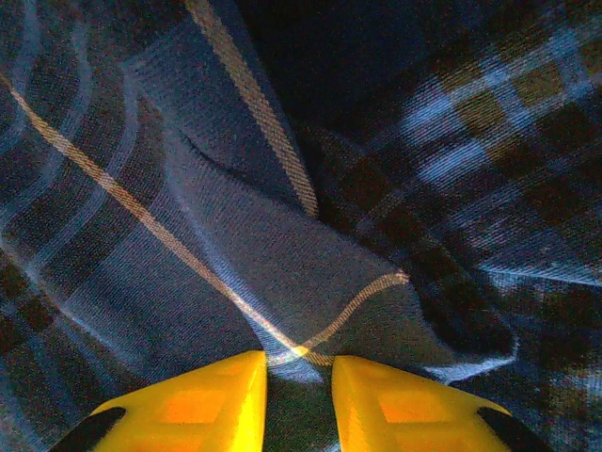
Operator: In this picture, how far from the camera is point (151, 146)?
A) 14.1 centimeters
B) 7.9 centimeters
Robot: B
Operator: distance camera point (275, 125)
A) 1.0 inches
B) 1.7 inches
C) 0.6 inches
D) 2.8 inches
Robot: D
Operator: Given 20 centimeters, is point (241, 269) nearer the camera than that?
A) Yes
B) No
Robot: A
